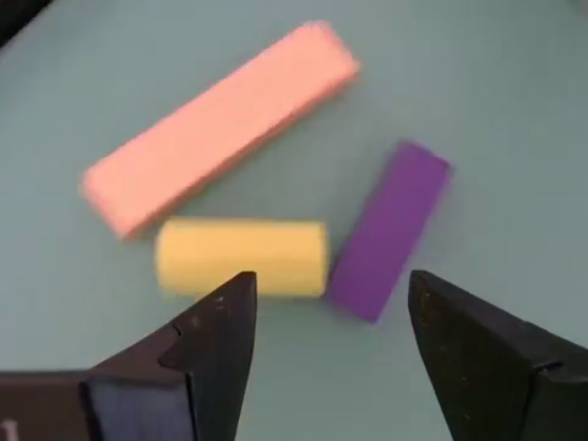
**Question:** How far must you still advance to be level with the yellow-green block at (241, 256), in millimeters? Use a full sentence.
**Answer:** Moving straight along its axis, the tool tip reaches the level of the yellow-green block at (241, 256) after 30 millimeters.

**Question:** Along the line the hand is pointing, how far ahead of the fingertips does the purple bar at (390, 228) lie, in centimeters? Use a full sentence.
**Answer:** The axial distance from the jaws to the purple bar at (390, 228) is 5 centimeters.

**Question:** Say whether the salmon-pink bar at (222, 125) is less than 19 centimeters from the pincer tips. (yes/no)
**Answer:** Yes.

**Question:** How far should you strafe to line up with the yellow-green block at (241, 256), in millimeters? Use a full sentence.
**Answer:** With respect to the gripper tips, the lateral displacement of the yellow-green block at (241, 256) is 29 millimeters to the left.

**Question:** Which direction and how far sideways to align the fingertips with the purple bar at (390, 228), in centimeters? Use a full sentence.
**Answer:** The side offset from the fingertips to the purple bar at (390, 228) works out to 3 centimeters to the right.

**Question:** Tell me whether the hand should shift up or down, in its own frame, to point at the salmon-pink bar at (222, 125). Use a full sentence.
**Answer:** For pointing at the salmon-pink bar at (222, 125), the required vertical shift in the end effector's frame is up.

